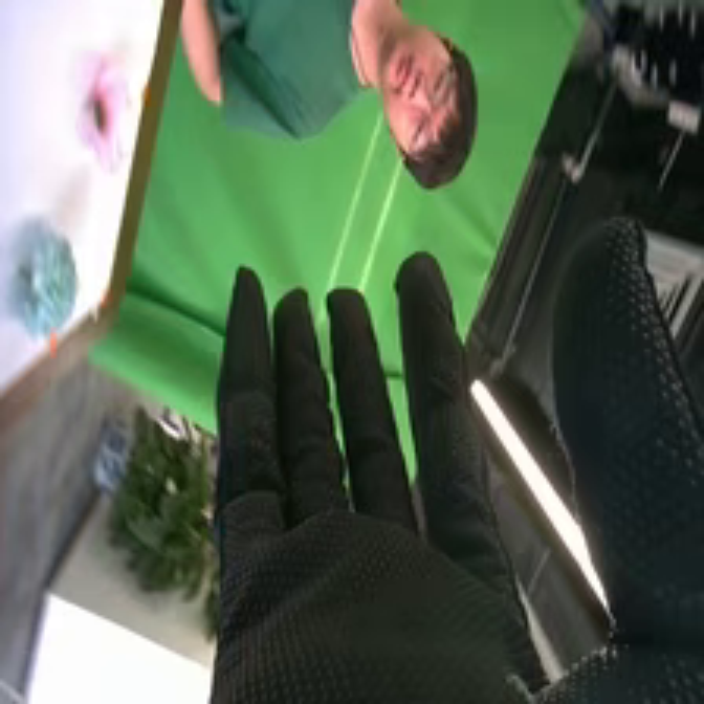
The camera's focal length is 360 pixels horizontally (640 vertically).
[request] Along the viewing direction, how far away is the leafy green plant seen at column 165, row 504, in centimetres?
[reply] 270.7 centimetres.
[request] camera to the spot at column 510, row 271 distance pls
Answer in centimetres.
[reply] 300.4 centimetres.
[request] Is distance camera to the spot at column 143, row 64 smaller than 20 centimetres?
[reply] No.
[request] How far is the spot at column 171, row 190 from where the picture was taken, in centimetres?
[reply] 132.0 centimetres.
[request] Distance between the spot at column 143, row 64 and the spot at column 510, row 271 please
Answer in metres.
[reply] 3.069 metres.
